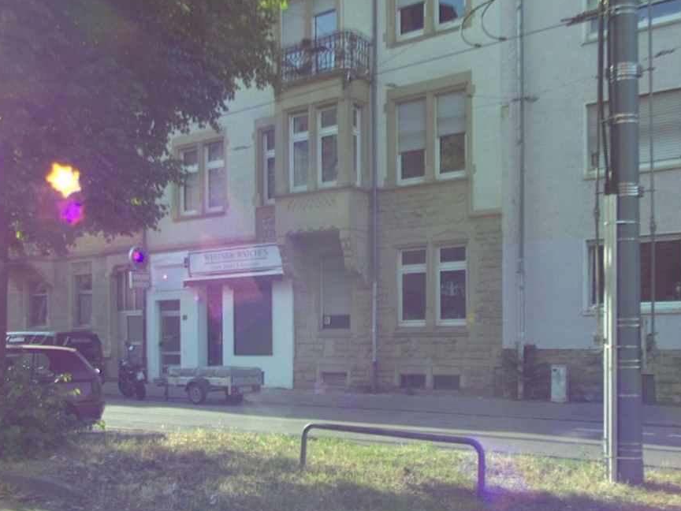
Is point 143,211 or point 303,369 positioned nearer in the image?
point 143,211

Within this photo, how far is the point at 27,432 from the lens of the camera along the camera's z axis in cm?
824

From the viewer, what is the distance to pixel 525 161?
1871 centimetres

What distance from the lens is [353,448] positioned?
9.56 meters

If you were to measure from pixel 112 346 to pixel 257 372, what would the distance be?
29.9 ft

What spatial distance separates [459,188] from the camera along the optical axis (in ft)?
64.0

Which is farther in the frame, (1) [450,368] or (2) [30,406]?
(1) [450,368]

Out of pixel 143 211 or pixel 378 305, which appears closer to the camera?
pixel 143 211

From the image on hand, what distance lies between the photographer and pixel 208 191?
2440cm

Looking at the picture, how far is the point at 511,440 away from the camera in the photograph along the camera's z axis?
11458 mm

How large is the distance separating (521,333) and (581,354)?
1.33m

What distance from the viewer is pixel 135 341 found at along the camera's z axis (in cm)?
2635

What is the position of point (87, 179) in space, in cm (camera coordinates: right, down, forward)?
(-344, -101, 1051)

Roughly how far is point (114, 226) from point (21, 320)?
834 inches

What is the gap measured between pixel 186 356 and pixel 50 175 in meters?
15.3

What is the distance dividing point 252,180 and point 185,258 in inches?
133

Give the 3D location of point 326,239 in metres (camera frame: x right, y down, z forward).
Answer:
(-0.39, -0.42, 21.43)

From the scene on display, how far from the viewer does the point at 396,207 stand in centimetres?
2039

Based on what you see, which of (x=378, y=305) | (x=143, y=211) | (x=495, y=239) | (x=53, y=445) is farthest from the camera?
(x=378, y=305)

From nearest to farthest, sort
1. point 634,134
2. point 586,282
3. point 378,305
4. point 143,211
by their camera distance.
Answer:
point 634,134 → point 143,211 → point 586,282 → point 378,305

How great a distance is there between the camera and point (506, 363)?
18.3 metres

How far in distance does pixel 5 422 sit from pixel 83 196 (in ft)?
9.13

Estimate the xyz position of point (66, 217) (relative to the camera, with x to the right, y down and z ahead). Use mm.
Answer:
(-3361, -466, 9446)
